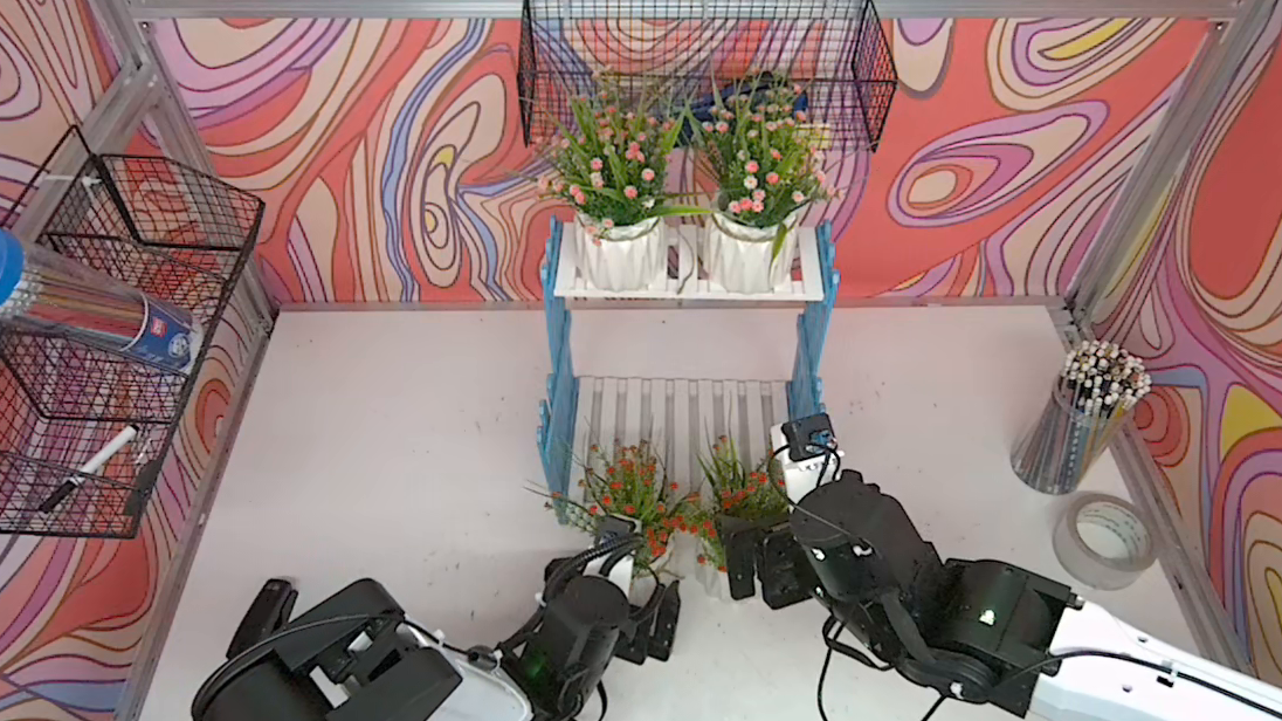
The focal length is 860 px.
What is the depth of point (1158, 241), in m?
1.101
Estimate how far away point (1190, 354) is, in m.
1.032
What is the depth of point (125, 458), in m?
0.768
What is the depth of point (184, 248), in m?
1.027
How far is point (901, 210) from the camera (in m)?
1.153
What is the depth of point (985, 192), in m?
1.134
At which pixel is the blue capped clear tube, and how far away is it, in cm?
(74, 301), 69.0 cm
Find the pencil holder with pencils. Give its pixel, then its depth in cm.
(1098, 386), 90.2 cm
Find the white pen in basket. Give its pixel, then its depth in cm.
(69, 486), 72.3 cm
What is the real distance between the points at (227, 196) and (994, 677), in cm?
80.7
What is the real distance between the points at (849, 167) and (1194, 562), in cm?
63.4
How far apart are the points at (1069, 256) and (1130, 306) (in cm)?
10.7
